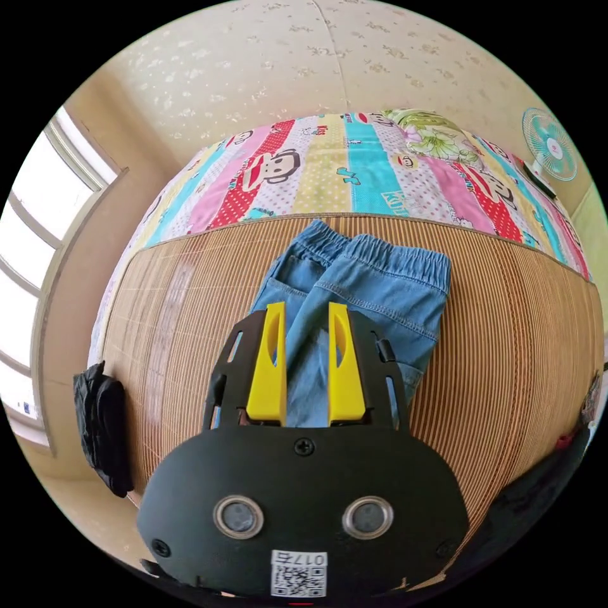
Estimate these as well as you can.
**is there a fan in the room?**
yes, on the right side

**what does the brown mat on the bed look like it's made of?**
it looks like thin strips of bamboo or a similar woven material.

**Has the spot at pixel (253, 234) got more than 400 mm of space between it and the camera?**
no

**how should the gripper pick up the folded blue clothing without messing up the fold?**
pinch all the layers together, lift slowly

